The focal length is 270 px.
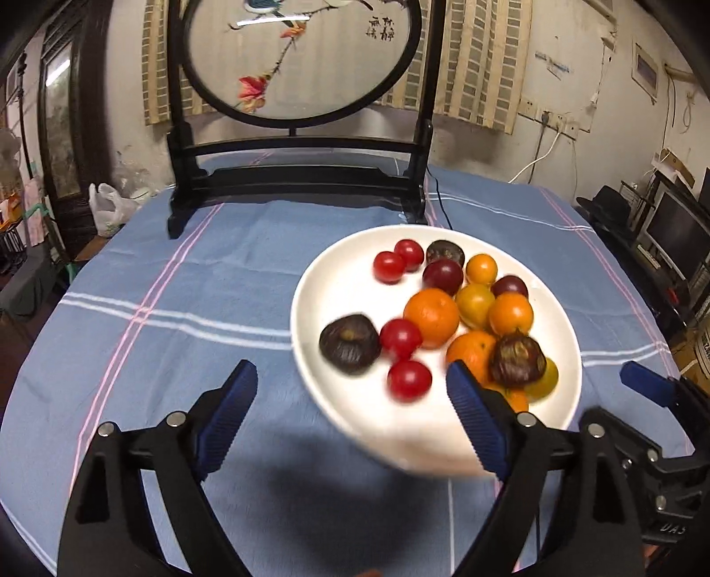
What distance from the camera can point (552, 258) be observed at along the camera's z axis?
1.121 ft

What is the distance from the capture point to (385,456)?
0.409 feet

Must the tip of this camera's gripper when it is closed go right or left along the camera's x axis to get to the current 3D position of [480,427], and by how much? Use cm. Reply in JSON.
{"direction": "right", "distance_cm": 4.4}

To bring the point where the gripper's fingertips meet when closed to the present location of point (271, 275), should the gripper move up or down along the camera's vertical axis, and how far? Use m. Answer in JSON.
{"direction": "up", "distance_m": 0.052}

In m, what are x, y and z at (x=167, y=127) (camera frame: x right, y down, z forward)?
(-0.821, -0.735, 0.844)

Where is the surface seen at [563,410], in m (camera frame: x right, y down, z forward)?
(0.160, 0.089, 0.145)

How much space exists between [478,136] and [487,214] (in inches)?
27.83

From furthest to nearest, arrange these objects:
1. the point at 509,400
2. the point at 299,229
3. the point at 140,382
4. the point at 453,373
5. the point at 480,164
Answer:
1. the point at 480,164
2. the point at 299,229
3. the point at 140,382
4. the point at 509,400
5. the point at 453,373

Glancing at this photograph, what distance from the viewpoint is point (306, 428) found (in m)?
0.167

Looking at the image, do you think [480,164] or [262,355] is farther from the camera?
[480,164]

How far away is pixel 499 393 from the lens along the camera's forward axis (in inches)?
3.29

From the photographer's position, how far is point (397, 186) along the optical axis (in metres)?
0.354

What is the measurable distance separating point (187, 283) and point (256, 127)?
3.017 ft

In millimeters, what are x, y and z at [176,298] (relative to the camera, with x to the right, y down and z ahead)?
(-177, 6, 237)

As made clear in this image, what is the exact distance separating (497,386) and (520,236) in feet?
1.052

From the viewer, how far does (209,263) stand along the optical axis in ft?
0.907

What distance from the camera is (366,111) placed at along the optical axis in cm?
84.0

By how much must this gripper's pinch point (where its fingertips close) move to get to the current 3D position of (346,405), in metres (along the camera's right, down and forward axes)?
(-0.003, 0.038, 0.035)

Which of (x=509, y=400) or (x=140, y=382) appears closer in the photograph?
(x=509, y=400)

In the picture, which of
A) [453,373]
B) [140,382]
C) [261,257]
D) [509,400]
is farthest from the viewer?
[261,257]

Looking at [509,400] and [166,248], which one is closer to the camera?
[509,400]

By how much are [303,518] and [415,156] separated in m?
0.396

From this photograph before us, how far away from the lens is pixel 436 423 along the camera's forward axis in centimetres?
16.7

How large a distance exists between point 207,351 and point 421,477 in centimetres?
18.8

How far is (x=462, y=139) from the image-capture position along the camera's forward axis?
885mm

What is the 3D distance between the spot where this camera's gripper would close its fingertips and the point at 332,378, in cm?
5.7

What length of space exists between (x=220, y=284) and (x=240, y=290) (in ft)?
0.083
